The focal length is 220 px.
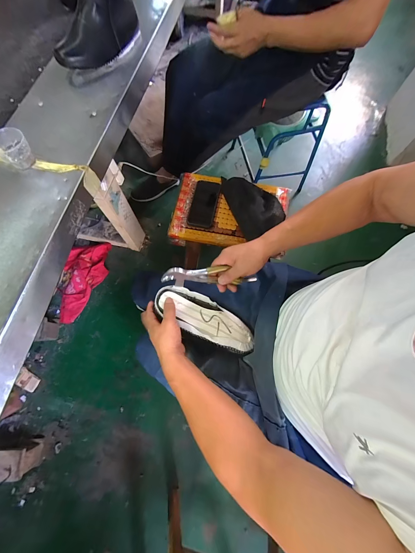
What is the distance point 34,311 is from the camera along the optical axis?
1.298 ft

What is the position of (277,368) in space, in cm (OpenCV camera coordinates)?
(12.3, 16.1, 39.0)

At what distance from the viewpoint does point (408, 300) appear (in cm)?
24.1

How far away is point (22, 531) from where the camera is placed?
0.830 m

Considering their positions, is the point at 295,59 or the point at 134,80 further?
the point at 295,59

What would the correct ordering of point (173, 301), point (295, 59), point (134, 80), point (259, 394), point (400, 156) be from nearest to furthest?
point (259, 394) → point (173, 301) → point (134, 80) → point (295, 59) → point (400, 156)

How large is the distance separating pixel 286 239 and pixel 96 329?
0.980 meters

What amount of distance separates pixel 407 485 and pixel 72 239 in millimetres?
561

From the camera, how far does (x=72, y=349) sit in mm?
1013

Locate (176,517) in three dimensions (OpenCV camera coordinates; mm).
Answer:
(-102, 781, 724)

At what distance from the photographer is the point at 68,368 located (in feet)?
3.247

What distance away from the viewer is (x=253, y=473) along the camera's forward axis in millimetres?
286

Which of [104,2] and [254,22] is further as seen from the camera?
[254,22]

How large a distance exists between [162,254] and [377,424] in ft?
3.539

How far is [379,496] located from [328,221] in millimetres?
365

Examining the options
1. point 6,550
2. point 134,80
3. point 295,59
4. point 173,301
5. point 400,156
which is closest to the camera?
point 173,301

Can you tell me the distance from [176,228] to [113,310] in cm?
63.0

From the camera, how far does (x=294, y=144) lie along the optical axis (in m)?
1.350

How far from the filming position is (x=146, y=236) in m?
1.200

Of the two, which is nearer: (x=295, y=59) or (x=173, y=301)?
(x=173, y=301)

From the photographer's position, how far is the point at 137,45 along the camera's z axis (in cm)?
60.8

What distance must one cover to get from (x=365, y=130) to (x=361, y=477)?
1.941m

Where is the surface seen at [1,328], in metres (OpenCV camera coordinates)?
(-0.334, 0.085, 0.362)
